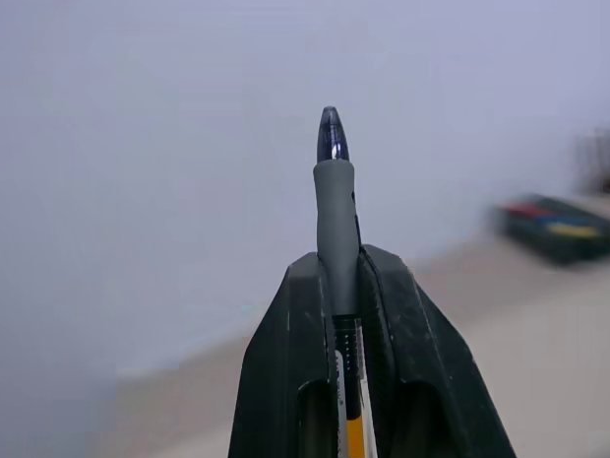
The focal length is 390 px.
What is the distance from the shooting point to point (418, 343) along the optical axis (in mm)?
63

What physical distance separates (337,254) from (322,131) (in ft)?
0.129

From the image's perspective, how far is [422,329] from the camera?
0.066 meters

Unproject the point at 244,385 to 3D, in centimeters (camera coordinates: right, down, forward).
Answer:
(-1.0, 2.5, 6.2)

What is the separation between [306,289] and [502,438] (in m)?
0.040

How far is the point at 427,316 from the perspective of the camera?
0.068 meters

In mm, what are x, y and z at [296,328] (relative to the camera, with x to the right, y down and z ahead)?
(-1, 17, 67)

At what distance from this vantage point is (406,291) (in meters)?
0.073

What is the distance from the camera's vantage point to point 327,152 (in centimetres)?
10.9

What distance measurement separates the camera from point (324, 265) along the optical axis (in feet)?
0.306

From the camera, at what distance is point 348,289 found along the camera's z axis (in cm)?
9.0

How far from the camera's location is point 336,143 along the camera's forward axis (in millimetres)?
110

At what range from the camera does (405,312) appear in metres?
0.068

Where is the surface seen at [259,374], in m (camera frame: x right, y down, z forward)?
(-0.007, 0.023, 0.062)
